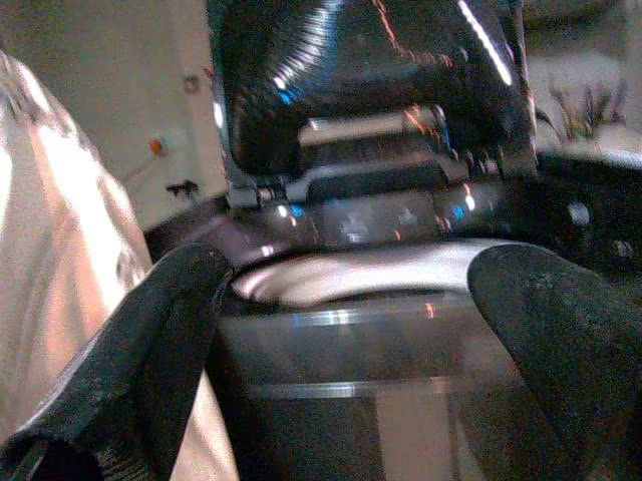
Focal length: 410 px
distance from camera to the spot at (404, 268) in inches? 25.7 inches
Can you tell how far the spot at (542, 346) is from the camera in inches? 3.0 inches
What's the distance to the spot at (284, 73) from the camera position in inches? 23.7 inches
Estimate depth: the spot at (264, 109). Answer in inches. 24.4 inches
